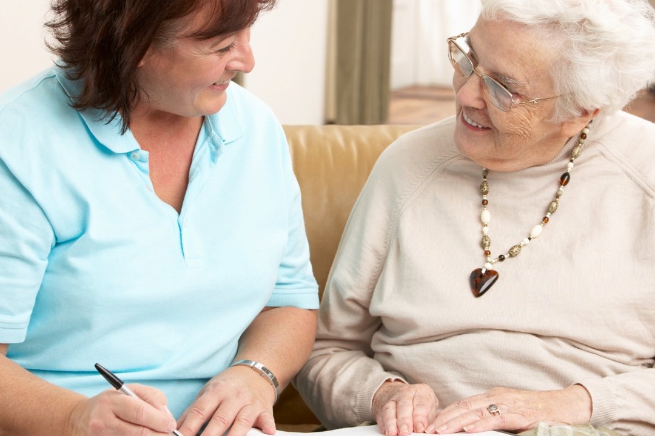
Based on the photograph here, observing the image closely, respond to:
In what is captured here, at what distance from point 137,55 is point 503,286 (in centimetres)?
68

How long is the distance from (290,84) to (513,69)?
11.4ft

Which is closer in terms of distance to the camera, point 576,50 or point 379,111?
point 576,50

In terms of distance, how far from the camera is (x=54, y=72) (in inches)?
53.9

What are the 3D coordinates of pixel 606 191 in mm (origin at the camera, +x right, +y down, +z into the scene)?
(451, -44, 1584)

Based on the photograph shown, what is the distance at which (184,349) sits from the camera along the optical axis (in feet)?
4.60

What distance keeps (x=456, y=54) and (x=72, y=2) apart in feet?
1.97

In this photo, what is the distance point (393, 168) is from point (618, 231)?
38 cm

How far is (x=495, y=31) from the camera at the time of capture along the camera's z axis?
4.90ft

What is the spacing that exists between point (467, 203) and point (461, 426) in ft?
1.33

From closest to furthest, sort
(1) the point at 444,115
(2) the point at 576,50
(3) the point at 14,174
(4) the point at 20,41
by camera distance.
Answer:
(3) the point at 14,174 < (2) the point at 576,50 < (4) the point at 20,41 < (1) the point at 444,115

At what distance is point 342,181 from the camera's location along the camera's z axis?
1.93 metres

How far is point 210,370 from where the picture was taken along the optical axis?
4.76ft

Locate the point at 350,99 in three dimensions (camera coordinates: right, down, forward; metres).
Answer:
(0.13, -0.65, 5.34)

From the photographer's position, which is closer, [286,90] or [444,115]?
[286,90]

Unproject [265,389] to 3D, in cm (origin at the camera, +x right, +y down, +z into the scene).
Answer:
(-9, 25, 142)

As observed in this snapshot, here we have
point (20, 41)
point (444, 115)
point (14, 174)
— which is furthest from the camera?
point (444, 115)

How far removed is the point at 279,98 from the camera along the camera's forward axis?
189 inches

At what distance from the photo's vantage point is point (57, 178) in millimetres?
1282

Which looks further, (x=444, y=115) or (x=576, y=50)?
(x=444, y=115)

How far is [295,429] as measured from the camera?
191 cm

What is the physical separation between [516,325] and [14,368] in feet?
2.45

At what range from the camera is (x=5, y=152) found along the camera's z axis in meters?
1.24
